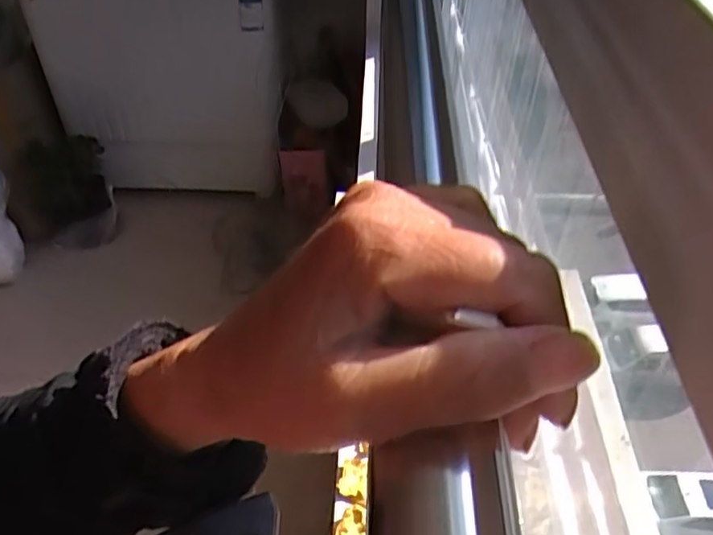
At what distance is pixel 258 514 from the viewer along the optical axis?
0.794 ft

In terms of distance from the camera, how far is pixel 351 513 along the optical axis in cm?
67.1

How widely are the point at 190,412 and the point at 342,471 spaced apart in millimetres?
536

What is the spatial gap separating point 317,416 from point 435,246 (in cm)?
5.2

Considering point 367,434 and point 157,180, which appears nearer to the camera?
point 367,434

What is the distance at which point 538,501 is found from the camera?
2.253 feet

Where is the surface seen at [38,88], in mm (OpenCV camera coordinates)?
(-883, -496, 1752)

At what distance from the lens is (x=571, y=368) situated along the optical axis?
0.150 meters

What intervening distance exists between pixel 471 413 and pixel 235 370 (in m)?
0.071

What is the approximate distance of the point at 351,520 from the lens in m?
0.667

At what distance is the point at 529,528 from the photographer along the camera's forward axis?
66.4 centimetres

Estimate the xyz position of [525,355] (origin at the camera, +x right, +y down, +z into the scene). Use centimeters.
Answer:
(3.9, 2.0, 14.8)

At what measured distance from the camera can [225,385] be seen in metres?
0.190

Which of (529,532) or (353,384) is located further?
(529,532)

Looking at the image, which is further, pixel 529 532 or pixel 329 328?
pixel 529 532

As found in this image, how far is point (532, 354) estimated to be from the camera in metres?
0.148

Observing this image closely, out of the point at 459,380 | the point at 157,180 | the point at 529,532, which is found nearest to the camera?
the point at 459,380

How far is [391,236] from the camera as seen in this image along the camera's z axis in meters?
0.158

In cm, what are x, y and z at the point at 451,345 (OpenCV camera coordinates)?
(2.2, 1.8, 15.1)

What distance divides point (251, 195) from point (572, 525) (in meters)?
1.367

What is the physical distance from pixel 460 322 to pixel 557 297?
0.025 m

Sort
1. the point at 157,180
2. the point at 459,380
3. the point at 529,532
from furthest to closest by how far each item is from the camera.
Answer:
the point at 157,180
the point at 529,532
the point at 459,380
